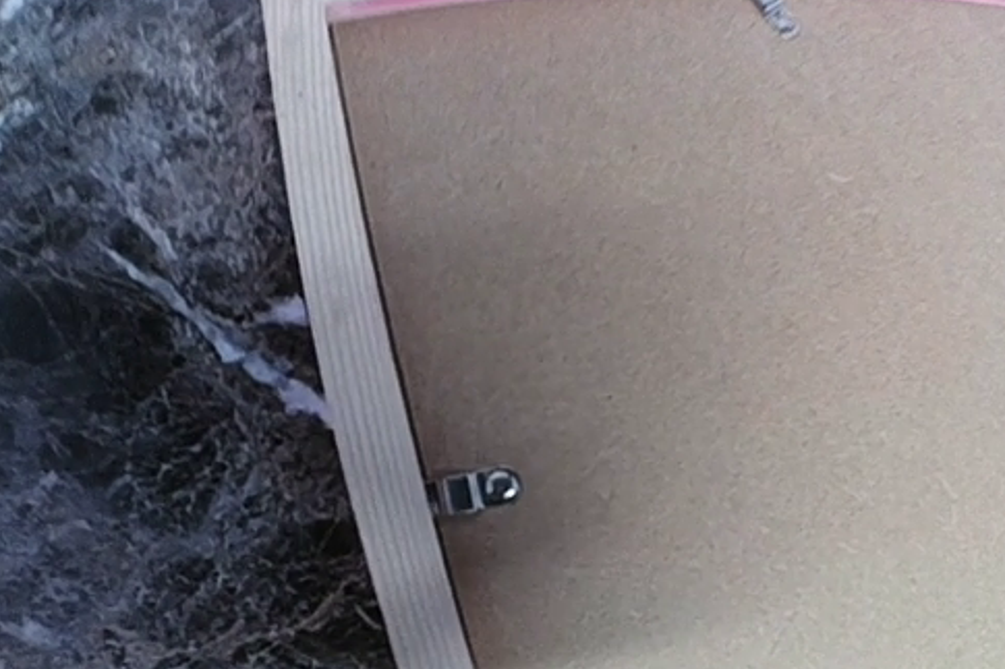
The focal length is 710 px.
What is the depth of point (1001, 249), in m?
0.184
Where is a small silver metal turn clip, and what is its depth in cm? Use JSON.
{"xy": [471, 491], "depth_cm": 15.0}
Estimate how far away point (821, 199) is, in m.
0.174
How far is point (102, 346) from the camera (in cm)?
14.1
